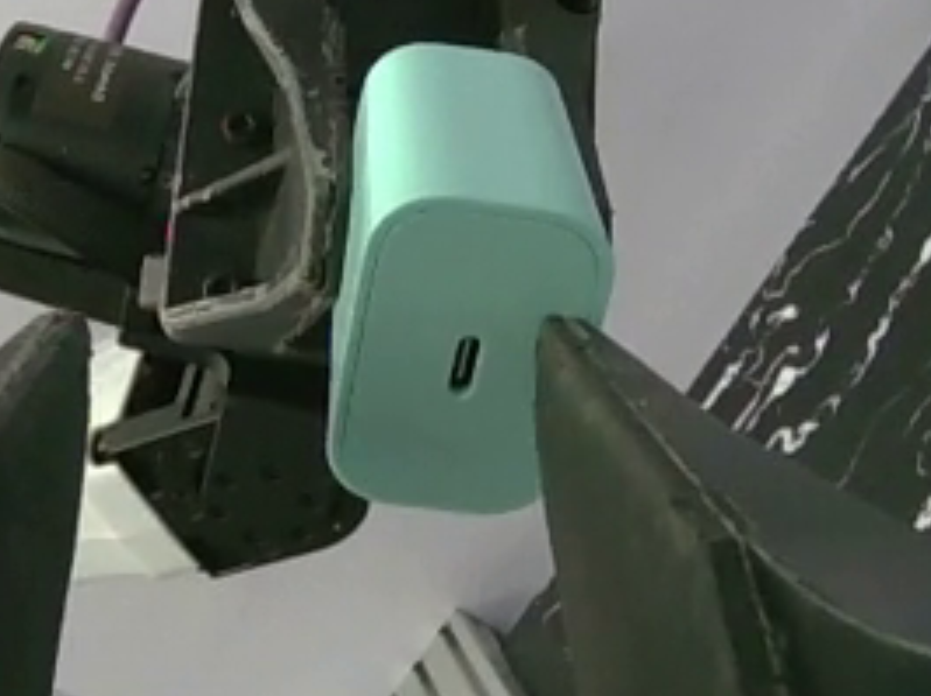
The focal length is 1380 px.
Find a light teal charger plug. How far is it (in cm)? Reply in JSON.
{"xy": [477, 243], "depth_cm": 14.5}
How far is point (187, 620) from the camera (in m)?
0.859
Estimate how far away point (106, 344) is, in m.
0.419
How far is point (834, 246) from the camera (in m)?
0.776
